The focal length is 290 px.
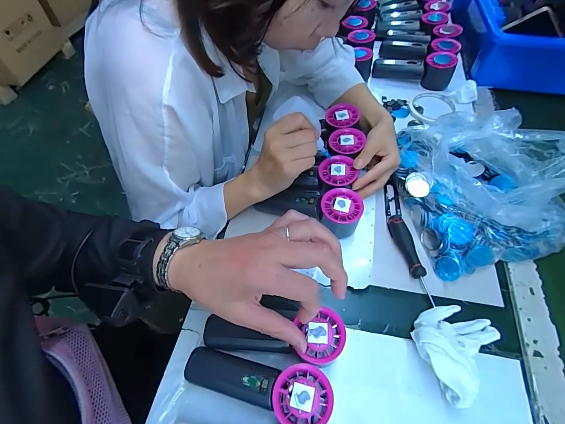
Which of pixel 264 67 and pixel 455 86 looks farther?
pixel 455 86

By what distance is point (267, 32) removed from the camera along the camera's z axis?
0.293 meters

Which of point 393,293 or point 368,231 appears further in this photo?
point 368,231

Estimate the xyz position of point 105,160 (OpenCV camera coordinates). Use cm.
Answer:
(-88.3, -25.7, 144.4)

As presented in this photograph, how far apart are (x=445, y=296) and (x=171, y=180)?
1.276 ft

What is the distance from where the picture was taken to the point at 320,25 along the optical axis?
0.295 metres

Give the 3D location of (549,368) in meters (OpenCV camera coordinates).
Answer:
(0.304, 0.178, 0.330)

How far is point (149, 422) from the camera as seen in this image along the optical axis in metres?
0.307

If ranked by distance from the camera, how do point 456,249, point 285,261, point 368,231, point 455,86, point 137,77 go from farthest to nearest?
point 455,86 > point 368,231 > point 456,249 > point 137,77 > point 285,261

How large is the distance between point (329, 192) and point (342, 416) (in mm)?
263

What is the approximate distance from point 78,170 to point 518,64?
5.606ft

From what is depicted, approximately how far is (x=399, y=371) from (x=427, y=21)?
2.416 ft

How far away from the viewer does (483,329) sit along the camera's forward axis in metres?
0.333

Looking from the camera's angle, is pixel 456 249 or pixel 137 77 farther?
pixel 456 249

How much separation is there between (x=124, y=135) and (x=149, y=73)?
78mm

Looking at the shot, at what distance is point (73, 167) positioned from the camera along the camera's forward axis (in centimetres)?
143.6

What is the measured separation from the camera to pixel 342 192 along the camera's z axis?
15.94 inches

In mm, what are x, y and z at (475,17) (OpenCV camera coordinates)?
(520, -522, 779)

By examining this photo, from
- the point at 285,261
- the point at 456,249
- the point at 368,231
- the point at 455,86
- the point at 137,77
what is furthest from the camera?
the point at 455,86

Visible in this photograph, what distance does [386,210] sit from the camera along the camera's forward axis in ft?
1.463

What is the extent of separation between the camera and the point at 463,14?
78.7 cm

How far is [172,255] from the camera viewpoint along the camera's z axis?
27.1cm

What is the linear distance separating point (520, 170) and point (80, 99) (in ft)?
6.697
